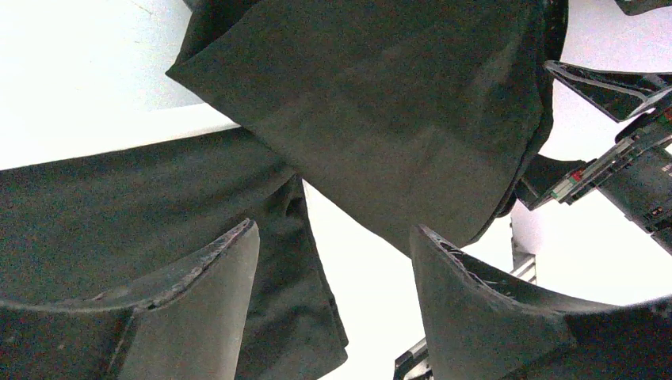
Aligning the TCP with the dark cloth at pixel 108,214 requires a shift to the left.
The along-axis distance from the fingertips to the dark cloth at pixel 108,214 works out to 2.3 cm.
